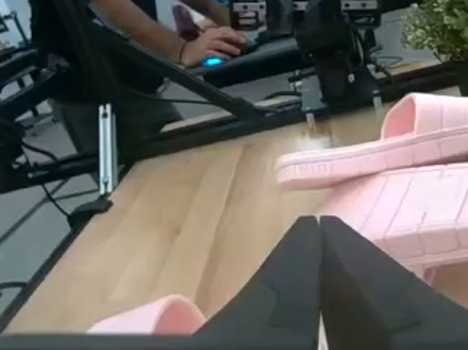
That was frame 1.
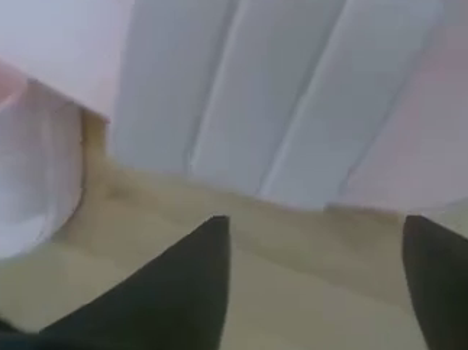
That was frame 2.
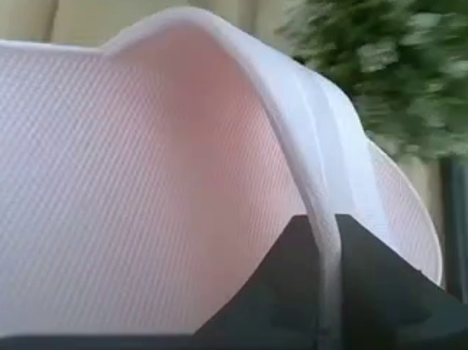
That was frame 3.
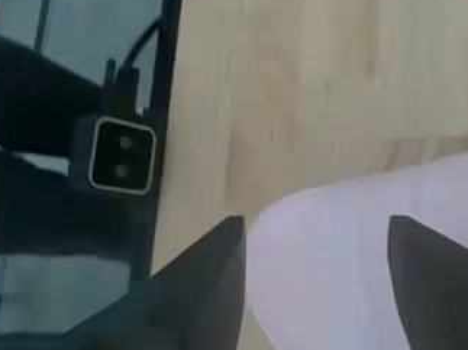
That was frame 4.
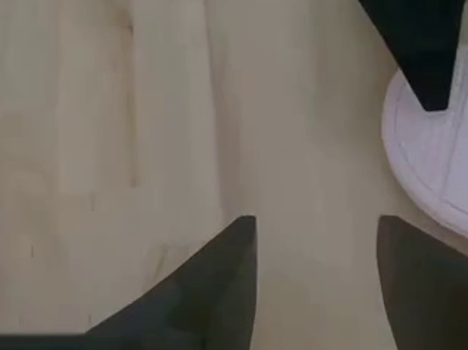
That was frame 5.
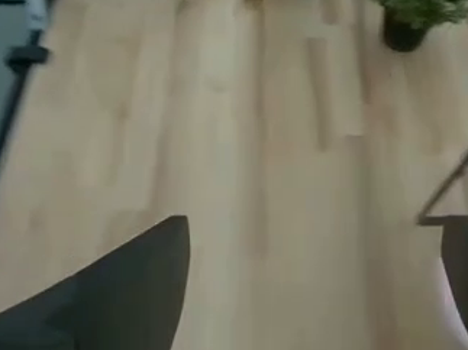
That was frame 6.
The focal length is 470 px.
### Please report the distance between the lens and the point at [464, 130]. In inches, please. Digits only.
23.7

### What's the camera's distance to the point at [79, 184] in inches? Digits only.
23.9

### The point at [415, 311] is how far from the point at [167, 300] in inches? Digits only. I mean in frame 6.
18.7

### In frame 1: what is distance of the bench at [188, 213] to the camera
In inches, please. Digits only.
22.9

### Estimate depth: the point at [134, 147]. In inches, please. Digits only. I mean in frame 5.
11.2

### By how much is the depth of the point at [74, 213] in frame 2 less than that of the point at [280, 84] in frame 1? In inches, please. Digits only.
28.5

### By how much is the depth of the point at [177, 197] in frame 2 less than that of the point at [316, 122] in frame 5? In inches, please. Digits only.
1.6

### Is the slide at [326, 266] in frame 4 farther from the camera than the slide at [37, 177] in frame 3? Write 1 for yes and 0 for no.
1

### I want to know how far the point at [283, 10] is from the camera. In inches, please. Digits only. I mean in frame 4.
10.9

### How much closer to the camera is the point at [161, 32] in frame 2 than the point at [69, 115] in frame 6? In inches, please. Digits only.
21.4

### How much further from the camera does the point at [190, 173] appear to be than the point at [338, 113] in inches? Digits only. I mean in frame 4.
2.5

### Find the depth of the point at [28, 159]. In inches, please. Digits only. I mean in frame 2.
9.7

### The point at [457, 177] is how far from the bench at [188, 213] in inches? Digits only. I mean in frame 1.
13.0

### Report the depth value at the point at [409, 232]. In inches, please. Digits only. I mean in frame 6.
21.3

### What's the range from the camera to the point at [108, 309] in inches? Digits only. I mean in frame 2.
2.6

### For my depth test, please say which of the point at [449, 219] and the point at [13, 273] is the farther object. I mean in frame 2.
point at [13, 273]

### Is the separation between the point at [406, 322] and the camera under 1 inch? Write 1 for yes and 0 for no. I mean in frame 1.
0

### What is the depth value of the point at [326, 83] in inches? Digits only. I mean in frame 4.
9.9

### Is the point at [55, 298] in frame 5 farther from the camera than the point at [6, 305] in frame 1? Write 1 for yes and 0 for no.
0

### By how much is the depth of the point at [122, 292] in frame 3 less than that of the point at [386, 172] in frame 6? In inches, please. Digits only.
17.2

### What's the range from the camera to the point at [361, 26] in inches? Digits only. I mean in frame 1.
22.0

